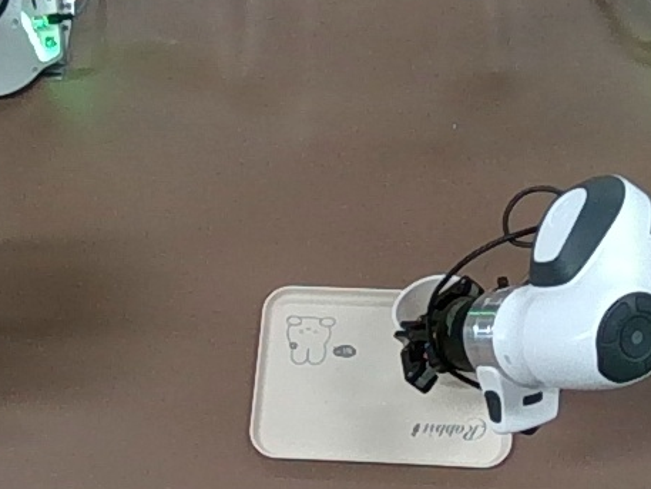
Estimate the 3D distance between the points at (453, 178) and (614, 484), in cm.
44.4
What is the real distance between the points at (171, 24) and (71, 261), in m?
0.38
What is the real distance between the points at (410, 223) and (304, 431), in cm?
30.9
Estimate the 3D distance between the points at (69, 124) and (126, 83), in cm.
9.7
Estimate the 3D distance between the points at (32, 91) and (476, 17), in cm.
62.0
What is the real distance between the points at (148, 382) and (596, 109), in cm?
69.1
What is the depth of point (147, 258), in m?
1.19
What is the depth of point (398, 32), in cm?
129.6
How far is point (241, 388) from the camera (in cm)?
113.3
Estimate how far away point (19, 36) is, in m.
1.23
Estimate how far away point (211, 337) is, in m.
1.16
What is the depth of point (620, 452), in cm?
109.5
